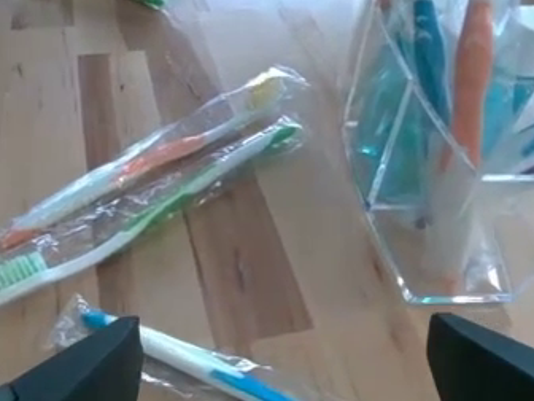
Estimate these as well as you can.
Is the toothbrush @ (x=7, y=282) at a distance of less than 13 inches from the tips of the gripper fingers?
yep
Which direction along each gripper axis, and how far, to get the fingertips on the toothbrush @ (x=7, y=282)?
left: 4.3 inches, down: 1.3 inches, forward: 3.9 inches
